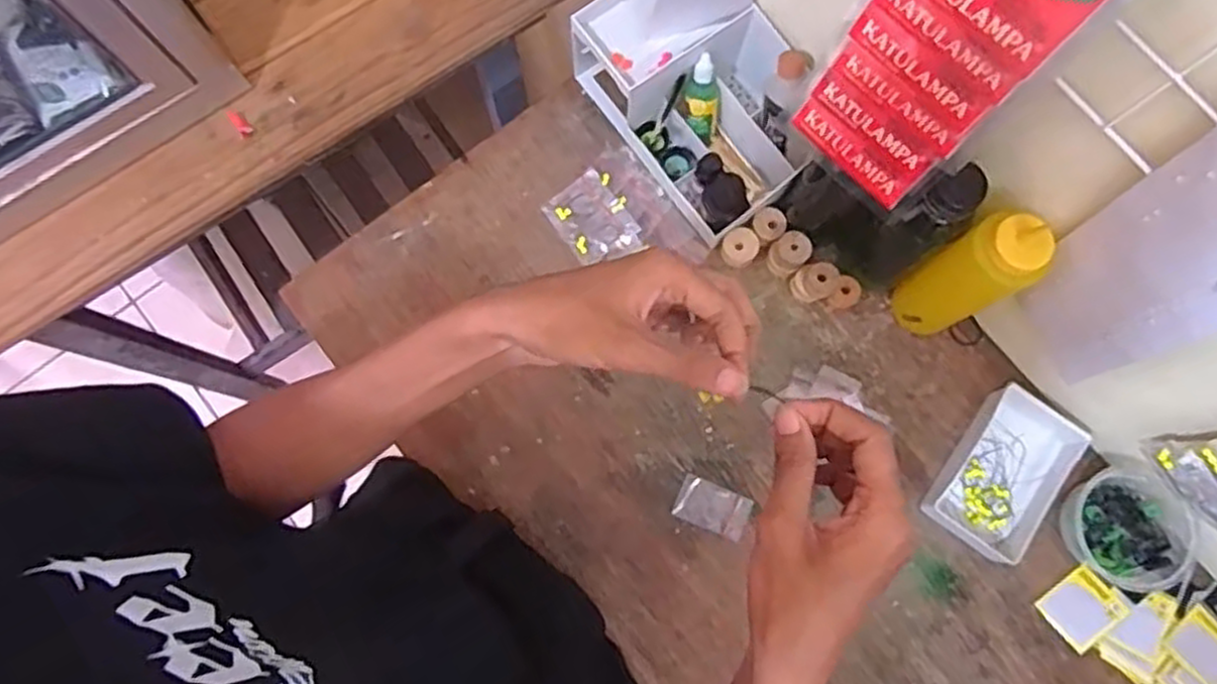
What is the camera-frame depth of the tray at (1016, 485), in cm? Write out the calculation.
Edge pixels: (1051, 406), (965, 543)
Real size across the line of sight ≈ 14.6 cm
Size in pixels = sqrt((1051 - 965)^2 + (543 - 406)^2) = 162 px
Focal length ≈ 770 px
Depth = focal length * real size / size in pixels = 770 * 14.6 / 162 = 69.4 cm
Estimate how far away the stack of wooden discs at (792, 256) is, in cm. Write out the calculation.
Edge pixels: (769, 270), (807, 236)
Real size across the line of sight ≈ 4.8 cm
Size in pixels = sqrt((807 - 769)^2 + (270 - 236)^2) = 51 px
Depth = focal length * real size / size in pixels = 770 * 4.8 / 51 = 72.5 cm
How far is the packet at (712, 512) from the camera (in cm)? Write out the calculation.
Edge pixels: (678, 493), (748, 522)
Real size across the line of sight ≈ 7.0 cm
Size in pixels = sqrt((748 - 678)^2 + (522 - 493)^2) = 76 px
Depth = focal length * real size / size in pixels = 770 * 7.0 / 76 = 70.9 cm
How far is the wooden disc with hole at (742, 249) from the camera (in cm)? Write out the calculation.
Edge pixels: (720, 247), (761, 247)
Real size across the line of sight ≈ 3.9 cm
Size in pixels = 761 - 720 = 41 px
Depth = focal length * real size / size in pixels = 770 * 3.9 / 41 = 73.2 cm
